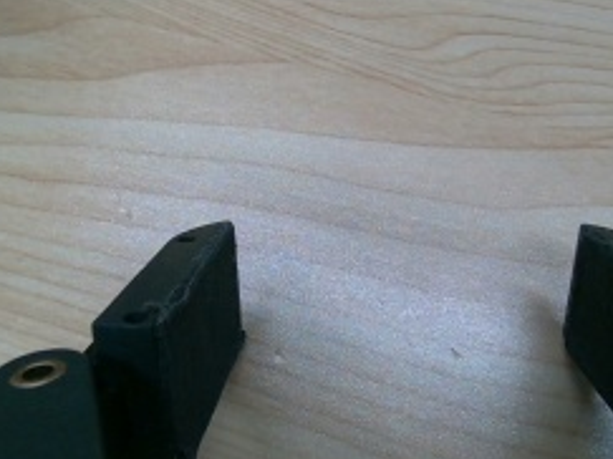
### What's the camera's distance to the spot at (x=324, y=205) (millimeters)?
120 mm.

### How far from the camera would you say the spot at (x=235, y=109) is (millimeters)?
136 mm.

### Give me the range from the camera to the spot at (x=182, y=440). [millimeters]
67 mm.

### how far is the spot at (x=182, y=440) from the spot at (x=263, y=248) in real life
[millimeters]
54 mm.

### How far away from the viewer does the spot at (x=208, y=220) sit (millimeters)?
120 mm.

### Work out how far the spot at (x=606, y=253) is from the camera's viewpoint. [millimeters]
76 mm.

